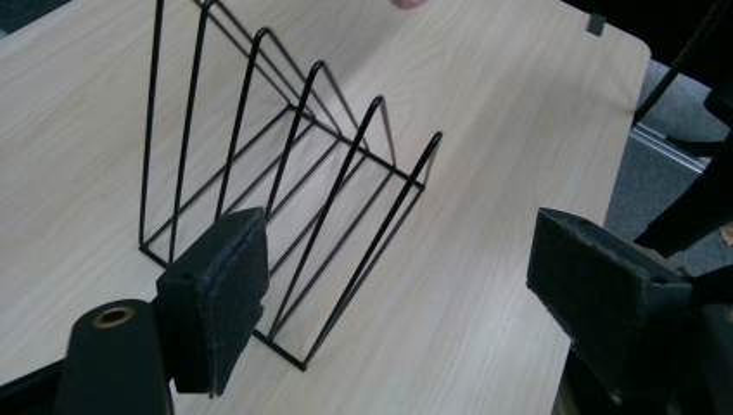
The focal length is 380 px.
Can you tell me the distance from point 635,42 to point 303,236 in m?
0.541

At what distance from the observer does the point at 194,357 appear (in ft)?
0.222

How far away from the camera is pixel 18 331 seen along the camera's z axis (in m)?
0.263

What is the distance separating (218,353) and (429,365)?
0.253 metres

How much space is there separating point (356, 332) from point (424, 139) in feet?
0.676

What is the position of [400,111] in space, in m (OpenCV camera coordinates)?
(0.036, -0.103, 0.402)

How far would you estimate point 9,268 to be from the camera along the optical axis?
0.281 m

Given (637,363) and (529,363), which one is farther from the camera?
(529,363)

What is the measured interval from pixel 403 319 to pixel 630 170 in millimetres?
1276

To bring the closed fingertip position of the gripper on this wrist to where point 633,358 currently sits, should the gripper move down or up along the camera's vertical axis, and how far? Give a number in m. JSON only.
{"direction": "down", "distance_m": 0.020}

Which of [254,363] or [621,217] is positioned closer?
[254,363]

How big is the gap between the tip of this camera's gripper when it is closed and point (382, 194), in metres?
0.241

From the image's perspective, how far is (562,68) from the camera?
0.474m

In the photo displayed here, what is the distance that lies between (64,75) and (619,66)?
647 mm

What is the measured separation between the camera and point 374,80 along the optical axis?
1.367 ft

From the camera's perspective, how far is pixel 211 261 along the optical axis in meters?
0.070

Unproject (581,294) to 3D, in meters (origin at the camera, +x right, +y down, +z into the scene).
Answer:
(0.046, 0.019, 0.080)

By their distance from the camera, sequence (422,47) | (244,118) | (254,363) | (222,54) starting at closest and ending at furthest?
1. (254,363)
2. (244,118)
3. (222,54)
4. (422,47)

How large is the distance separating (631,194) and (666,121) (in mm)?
384

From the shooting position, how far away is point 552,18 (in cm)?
51.9

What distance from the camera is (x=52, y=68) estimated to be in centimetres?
36.6

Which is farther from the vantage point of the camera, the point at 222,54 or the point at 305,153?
the point at 222,54

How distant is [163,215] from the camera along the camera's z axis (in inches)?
12.45

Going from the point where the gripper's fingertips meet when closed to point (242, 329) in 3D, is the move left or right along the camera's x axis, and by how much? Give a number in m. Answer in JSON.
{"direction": "left", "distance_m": 0.036}

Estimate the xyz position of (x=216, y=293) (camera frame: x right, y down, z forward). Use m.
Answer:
(-0.027, 0.015, 0.068)

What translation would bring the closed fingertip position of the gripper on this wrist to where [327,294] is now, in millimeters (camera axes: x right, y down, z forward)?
(-41, 63, 190)

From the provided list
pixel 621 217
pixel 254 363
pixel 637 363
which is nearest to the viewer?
pixel 637 363
